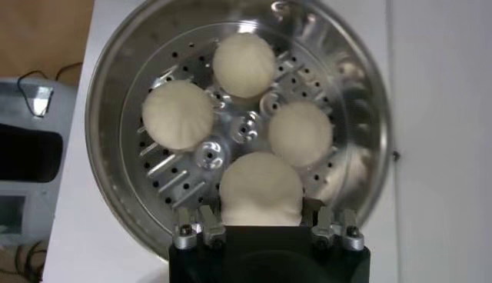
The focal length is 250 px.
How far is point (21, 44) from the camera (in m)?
1.03
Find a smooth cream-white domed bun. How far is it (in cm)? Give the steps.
Position in the image: (177, 108)
Edges: (142, 115), (213, 115)
Size in the image = 213 - 142 = 71 px
True size ≈ 7.2 cm
Depth = focal length · true size / size in the image = 250 · 7.2 / 71 = 25.4 cm
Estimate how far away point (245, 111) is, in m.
0.31
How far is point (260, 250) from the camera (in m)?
0.14
